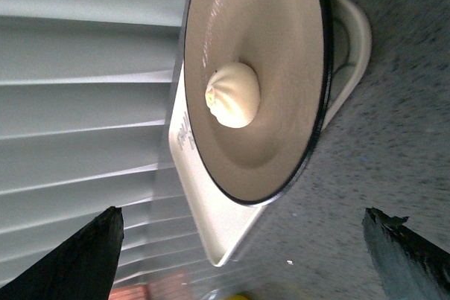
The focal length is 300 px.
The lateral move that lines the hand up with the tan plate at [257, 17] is 2.8 centimeters to the right.
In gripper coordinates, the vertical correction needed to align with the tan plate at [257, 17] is 4.2 centimeters up.
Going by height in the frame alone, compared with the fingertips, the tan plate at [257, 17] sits higher.
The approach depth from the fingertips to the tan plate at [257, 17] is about 18.7 centimeters.
